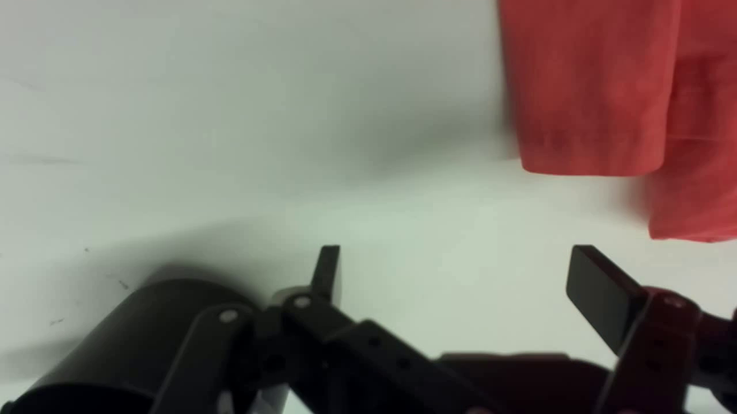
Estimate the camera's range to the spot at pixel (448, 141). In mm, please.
Maybe 202 millimetres.

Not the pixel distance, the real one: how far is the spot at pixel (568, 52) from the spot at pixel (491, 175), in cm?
6.5 centimetres or so.

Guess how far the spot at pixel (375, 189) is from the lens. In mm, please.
Maybe 214 millimetres.

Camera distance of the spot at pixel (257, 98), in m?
Approximately 0.197 metres.

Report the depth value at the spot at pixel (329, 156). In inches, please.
I'd say 8.2 inches.

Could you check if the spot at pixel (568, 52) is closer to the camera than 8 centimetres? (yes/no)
No.

